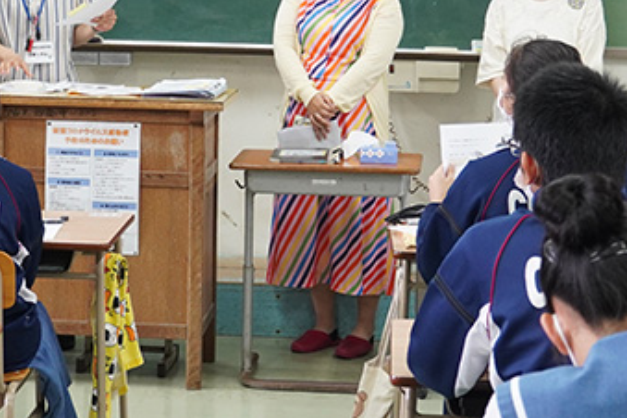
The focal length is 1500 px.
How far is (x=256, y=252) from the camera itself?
6.14 metres

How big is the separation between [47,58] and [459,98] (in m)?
1.61

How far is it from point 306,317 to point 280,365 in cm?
41

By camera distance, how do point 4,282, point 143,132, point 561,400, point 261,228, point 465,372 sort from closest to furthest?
1. point 561,400
2. point 465,372
3. point 4,282
4. point 143,132
5. point 261,228

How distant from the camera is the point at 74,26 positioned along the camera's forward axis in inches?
211

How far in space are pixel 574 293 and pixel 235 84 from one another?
4349 millimetres

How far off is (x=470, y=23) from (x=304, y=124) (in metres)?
0.99

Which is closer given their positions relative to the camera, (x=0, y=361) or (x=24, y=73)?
(x=0, y=361)

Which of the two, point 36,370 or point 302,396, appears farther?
point 302,396

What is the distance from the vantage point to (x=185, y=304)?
16.3 feet

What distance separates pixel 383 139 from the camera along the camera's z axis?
210 inches

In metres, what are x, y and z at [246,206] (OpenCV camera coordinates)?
(-0.22, -0.01, 5.00)

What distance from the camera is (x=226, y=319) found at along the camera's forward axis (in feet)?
18.8

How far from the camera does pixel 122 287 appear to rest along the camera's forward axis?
3997 millimetres

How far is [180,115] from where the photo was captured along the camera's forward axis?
4.91 m

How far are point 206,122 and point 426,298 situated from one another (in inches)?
96.9

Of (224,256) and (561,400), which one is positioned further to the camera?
(224,256)

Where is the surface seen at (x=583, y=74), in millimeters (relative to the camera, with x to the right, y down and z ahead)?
(452, -224, 2500)

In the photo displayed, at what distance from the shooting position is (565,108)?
8.03ft

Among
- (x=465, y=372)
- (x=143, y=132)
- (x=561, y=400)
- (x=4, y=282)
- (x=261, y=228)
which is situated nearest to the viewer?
(x=561, y=400)

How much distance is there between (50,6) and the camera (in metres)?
5.28

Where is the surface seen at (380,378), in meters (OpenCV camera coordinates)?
(0.17, 0.42, 3.75)

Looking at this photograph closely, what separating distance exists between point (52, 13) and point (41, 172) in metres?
0.63
